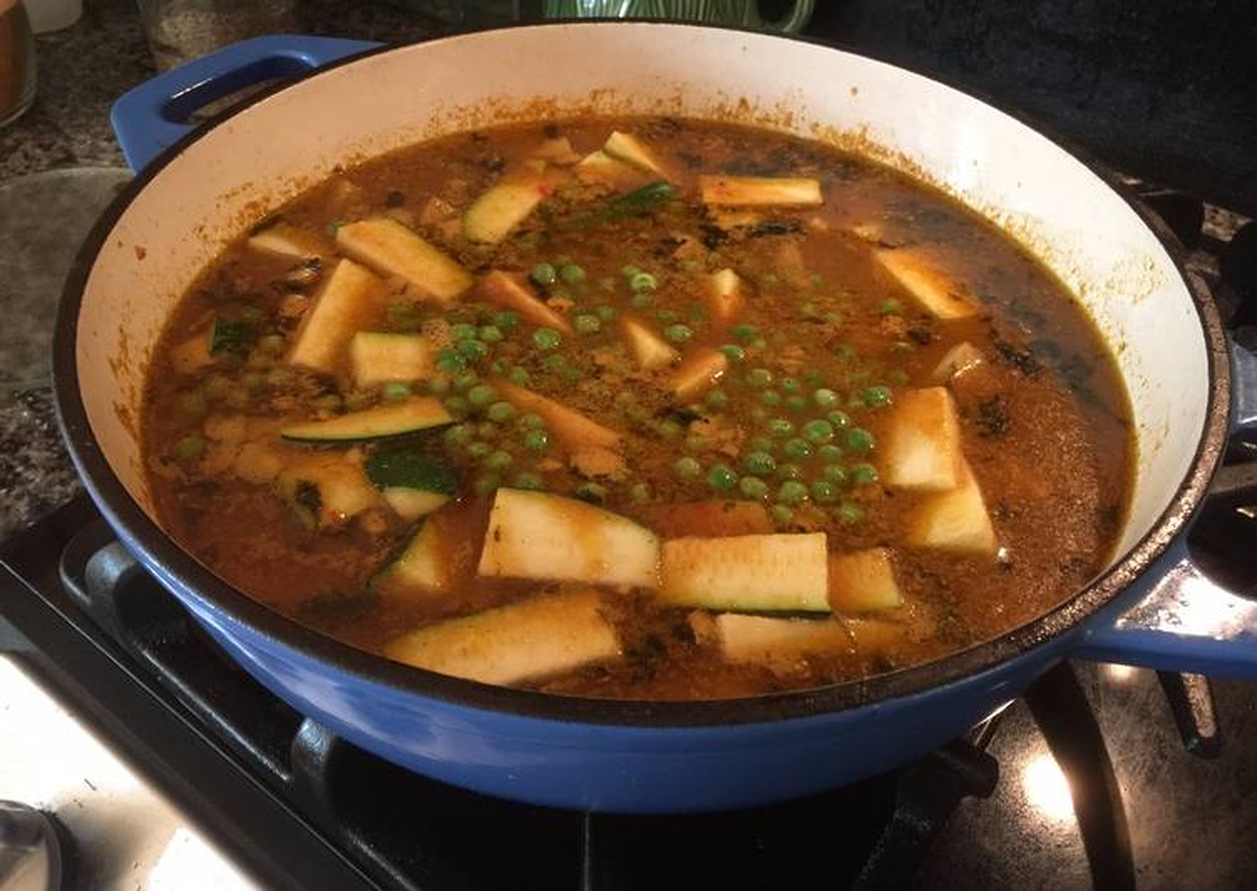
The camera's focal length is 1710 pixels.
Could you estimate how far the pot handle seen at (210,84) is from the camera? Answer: 561 millimetres.
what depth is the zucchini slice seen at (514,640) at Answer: 451 millimetres.
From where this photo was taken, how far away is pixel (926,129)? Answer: 627 millimetres.
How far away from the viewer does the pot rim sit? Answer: 377 millimetres.
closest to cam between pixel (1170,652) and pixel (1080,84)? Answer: Pixel (1170,652).
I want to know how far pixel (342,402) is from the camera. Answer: 527 millimetres.
